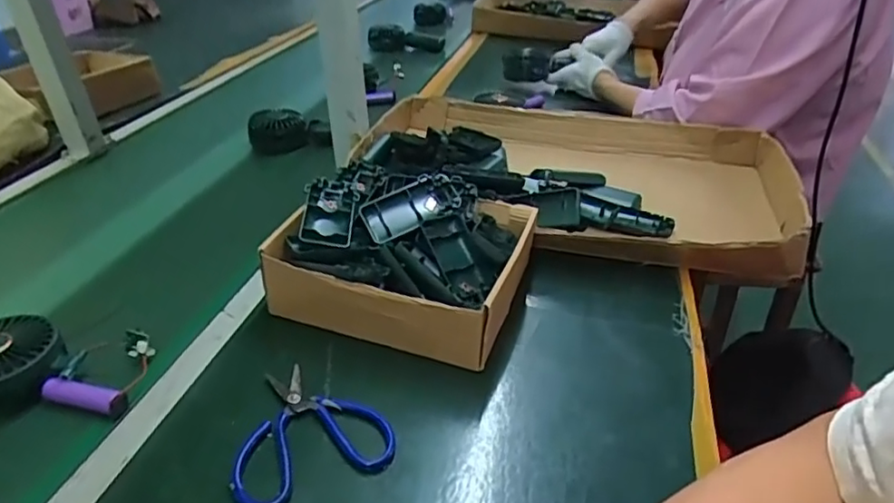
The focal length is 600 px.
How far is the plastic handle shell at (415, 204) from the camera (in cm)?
58.6
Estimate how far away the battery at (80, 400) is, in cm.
47.8
